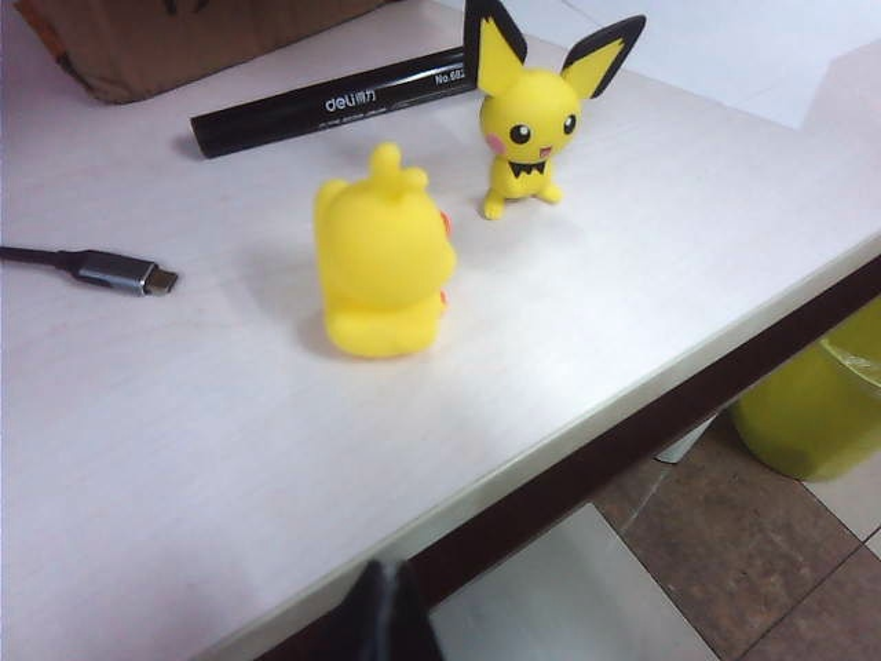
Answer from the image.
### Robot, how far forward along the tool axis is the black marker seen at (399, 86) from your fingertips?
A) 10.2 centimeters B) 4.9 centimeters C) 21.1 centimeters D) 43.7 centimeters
C)

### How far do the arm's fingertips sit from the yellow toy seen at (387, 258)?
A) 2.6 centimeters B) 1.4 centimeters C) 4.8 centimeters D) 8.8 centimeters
D)

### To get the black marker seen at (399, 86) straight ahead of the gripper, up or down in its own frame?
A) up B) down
A)

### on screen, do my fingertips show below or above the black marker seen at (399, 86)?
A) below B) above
A)

